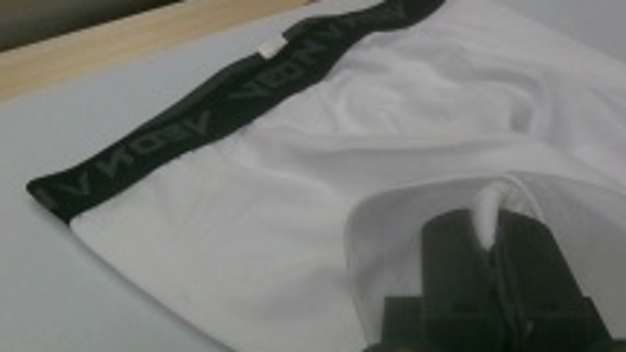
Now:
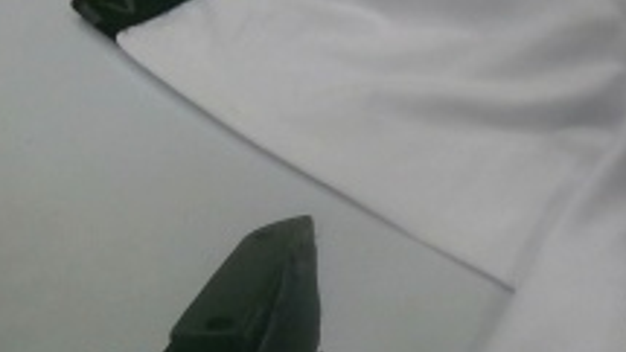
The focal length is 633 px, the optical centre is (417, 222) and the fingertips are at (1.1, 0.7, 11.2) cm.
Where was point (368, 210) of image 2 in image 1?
out of view
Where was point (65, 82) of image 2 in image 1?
[20, 275]
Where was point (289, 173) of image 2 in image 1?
out of view
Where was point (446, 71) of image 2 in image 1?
[388, 246]
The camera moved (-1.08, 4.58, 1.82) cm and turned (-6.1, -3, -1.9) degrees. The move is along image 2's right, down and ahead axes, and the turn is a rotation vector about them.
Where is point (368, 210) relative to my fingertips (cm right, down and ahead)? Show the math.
Same point in image 1: out of view, so can't triangulate
Estimated depth ≈ 22.1 cm
Right of the camera = (x − centre x) × depth / focal length = (368 − 417) × 22.1 / 633 = -1.7 cm
Down from the camera = (y − centre y) × depth / focal length = (210 − 222) × 22.1 / 633 = -0.4 cm
Offset = (right, down, depth) − fingertips = (-1.7, -0.4, 22.1) − (1.1, 0.7, 11.2) = (-2.8, -1.1, 10.9) cm
Would the fingertips close on that exact spot? no
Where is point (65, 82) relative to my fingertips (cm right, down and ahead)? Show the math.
Same point in image 1: (20, 275)
Lens distortion: small
Corrected for the turn = (20, 275) rotated by (6.1, 3, 1.9) degrees = (65, 195)
Parallax in y = 195 − 82 = 113 px
Pixels from centre = 195 − 222 = -27 px
Depth = (focal length × move down − pixels from centre × move ahead) / parallax = (633 × 4.58 − (-27) × 1.82) / 113 = (2899.14 − (-49.14)) / 113 = 2948.28 / 113 = 26.1 cm
Right of the camera ≈ -14.7 cm
Down from the camera ≈ -5.8 cm
Offset = (right, down, depth) − fingertips = (-14.7, -5.8, 26.1) − (1.1, 0.7, 11.2) = (-15.8, -6.5, 14.9) cm
Would the fingertips close on that exact spot? no
